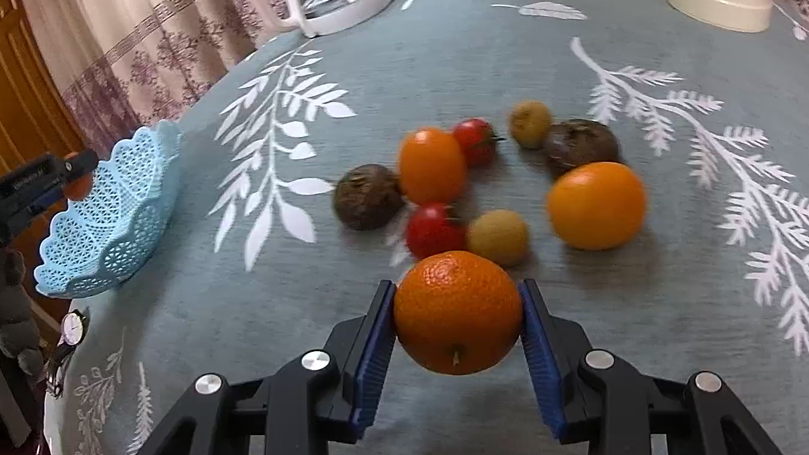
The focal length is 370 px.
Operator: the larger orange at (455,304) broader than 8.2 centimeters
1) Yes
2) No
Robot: 2
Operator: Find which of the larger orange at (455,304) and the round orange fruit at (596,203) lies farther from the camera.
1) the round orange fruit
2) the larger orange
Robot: 1
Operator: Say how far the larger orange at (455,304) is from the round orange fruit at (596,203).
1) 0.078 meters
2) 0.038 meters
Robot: 1
